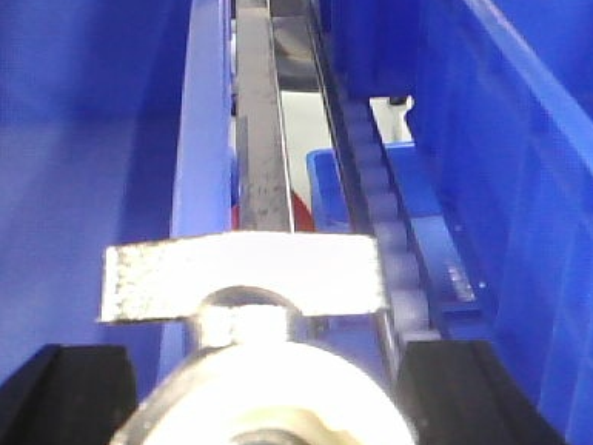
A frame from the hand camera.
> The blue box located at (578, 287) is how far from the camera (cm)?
31 cm
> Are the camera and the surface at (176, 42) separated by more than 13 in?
yep
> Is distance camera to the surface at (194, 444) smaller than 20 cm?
yep
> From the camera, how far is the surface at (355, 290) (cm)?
12 cm
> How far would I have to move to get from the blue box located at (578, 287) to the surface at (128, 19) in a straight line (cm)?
42 cm
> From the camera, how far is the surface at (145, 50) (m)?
0.61 m
